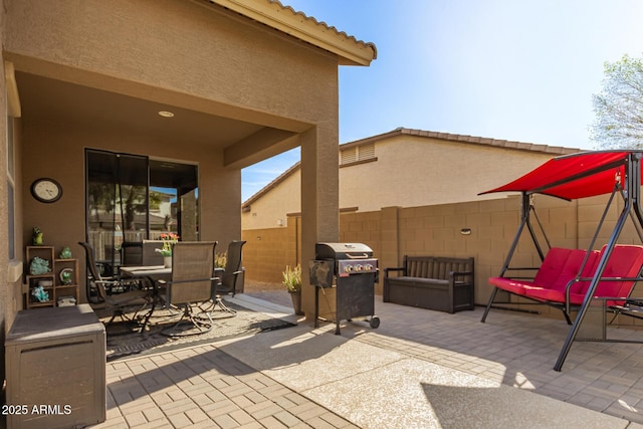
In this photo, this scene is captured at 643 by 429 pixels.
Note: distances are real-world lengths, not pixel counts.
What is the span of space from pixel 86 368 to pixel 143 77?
266 cm

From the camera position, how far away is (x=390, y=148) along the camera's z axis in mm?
11250

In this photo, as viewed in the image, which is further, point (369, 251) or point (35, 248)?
point (35, 248)

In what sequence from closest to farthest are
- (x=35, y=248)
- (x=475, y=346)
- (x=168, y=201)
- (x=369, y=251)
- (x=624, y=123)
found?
(x=475, y=346)
(x=369, y=251)
(x=35, y=248)
(x=168, y=201)
(x=624, y=123)

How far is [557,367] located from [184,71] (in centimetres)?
452

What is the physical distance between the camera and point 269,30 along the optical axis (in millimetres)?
4445

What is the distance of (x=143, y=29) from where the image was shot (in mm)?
3562

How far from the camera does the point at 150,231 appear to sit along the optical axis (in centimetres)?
727

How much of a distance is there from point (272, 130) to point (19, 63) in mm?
3564

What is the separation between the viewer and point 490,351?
12.0ft

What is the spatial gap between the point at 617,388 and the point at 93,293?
22.7ft

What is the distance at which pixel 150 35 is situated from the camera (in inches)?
142

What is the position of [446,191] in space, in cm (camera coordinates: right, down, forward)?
(346, -64, 1002)

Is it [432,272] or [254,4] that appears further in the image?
[432,272]

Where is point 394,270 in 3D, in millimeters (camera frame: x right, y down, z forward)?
(1344, 1038, 6680)

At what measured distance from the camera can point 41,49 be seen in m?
3.05

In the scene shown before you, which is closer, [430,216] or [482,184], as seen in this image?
[430,216]

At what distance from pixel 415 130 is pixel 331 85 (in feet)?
20.4

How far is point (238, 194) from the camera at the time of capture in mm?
8219

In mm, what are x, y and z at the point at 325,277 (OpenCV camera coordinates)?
(42, 765, 4375)

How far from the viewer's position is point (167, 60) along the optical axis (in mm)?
3703

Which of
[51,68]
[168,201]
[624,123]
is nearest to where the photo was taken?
[51,68]

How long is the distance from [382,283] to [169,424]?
5500 millimetres
